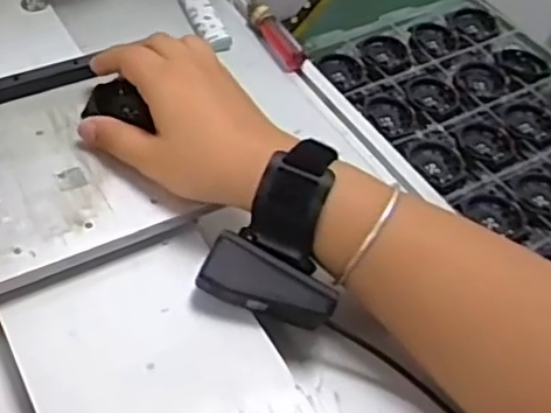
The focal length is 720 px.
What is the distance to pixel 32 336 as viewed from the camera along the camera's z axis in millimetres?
360

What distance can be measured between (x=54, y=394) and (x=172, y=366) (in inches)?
2.30

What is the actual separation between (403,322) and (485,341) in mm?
41

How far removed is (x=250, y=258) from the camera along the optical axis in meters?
0.379

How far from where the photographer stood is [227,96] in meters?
0.398

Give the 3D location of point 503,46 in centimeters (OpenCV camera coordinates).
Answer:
(23.0, -16.7, 76.0)

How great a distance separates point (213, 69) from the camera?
1.354 feet

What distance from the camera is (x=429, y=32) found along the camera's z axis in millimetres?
756

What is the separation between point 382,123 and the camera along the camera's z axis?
0.669 meters

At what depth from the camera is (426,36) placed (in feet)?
2.471

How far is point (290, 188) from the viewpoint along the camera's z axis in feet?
1.220

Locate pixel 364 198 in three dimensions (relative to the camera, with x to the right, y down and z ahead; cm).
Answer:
(4.5, -0.5, 38.9)

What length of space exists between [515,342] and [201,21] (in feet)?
1.135

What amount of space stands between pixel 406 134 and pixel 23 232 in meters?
0.387

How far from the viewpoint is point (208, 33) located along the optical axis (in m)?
0.559

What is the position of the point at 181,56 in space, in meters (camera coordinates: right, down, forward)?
(-0.056, -0.087, 0.408)
